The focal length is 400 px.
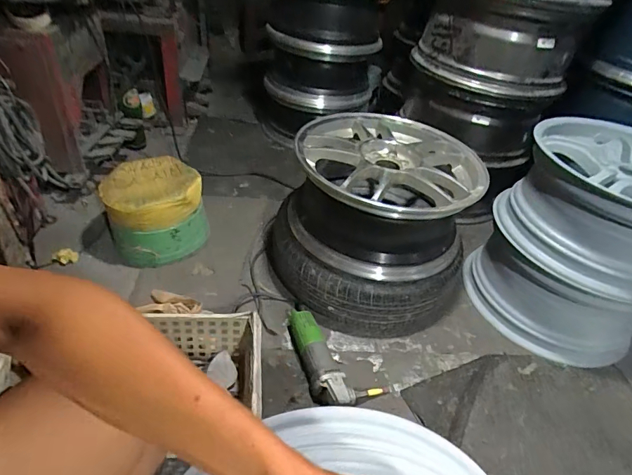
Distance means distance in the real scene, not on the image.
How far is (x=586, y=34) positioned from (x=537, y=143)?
40.4cm

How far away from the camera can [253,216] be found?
4.242 feet

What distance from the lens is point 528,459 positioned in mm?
788

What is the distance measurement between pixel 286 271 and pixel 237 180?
62.0 centimetres

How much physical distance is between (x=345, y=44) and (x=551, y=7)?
731 millimetres

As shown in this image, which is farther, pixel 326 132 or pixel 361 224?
pixel 326 132

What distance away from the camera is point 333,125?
45.04 inches

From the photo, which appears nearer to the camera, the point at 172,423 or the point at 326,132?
the point at 172,423

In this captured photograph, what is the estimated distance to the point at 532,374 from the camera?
942mm

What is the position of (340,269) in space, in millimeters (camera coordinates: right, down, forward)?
(56, 73, 919)

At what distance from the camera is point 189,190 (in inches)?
41.68

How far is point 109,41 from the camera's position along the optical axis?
1.465 metres

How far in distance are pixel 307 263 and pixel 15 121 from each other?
2.305 feet

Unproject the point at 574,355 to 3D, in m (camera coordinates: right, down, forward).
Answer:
(0.635, 0.290, 0.982)

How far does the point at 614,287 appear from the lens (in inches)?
35.68

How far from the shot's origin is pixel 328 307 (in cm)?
95.0

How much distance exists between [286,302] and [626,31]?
116.4cm

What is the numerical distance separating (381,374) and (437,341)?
18.5cm

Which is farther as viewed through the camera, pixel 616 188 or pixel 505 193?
pixel 505 193

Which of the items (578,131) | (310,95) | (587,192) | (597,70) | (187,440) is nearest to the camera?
(187,440)

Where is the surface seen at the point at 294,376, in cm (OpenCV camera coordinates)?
(-4.6, 30.0, 86.0)

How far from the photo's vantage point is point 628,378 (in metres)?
0.962

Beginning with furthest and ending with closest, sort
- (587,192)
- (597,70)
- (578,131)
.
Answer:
(597,70)
(578,131)
(587,192)
